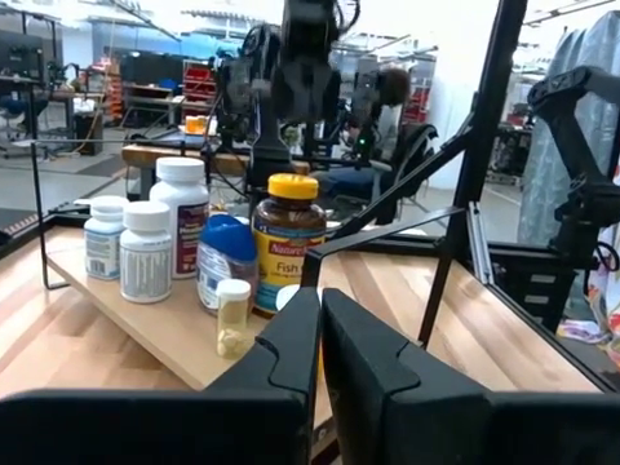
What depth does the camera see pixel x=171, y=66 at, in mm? 4749 mm
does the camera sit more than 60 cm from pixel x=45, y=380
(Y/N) N
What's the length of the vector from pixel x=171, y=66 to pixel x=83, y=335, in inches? 195.6 in
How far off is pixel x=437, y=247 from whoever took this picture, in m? 0.805 m
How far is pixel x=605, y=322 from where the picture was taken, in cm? 231.8 cm
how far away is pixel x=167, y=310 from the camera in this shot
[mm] 405 mm
